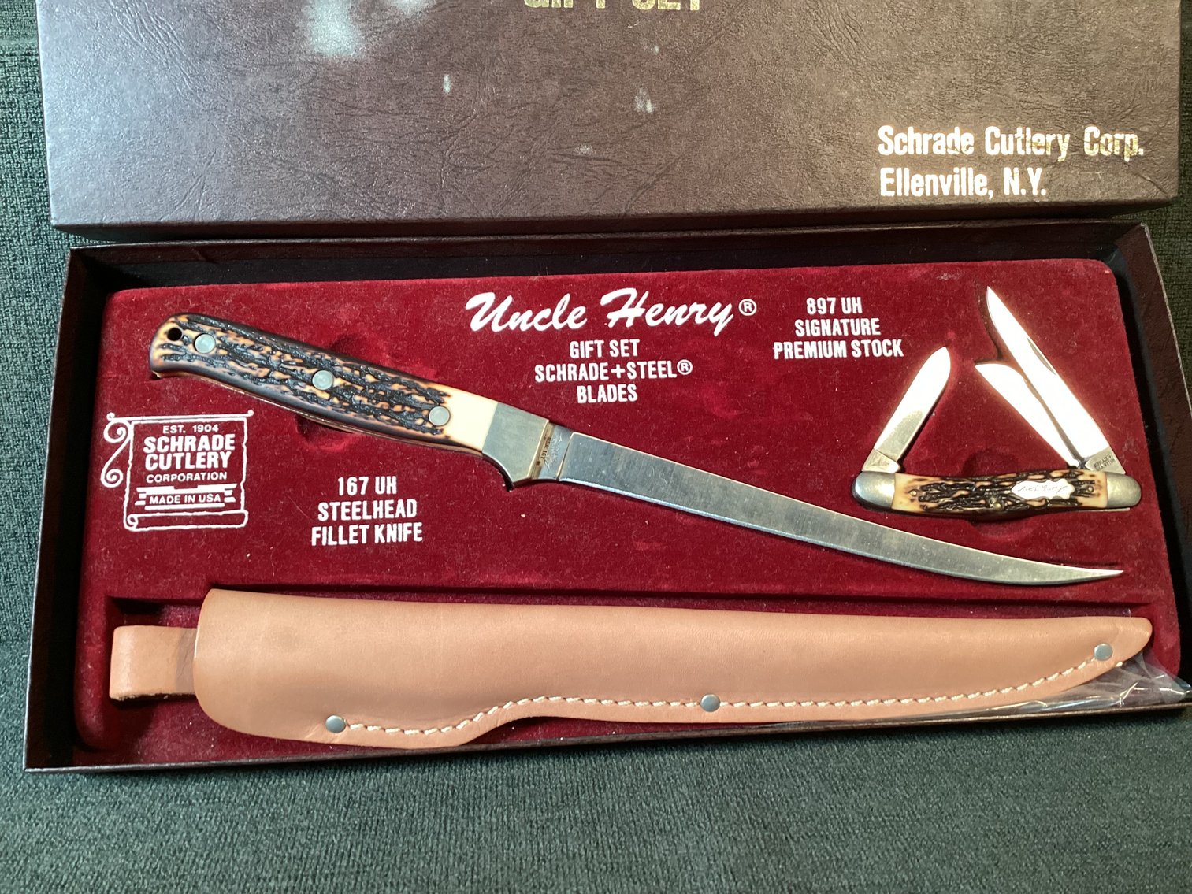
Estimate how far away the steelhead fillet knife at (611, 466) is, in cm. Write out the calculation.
Edges: (158, 327), (1082, 582)
Real size parallel to the image plane ≈ 29.3 cm
Size in the image = √((1082 - 158)² + (582 - 327)²) = 959 px
Focal length ≈ 1070 px
Depth = focal length · real size / size in the image = 1070 · 29.3 / 959 = 32.7 cm
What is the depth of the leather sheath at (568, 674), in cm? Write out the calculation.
Edges: (110, 649), (1102, 674)
Real size parallel to the image plane ≈ 28.5 cm
Size in the image = √((1102 - 110)² + (674 - 649)²) = 992 px
Depth = focal length · real size / size in the image = 1070 · 28.5 / 992 = 30.7 cm
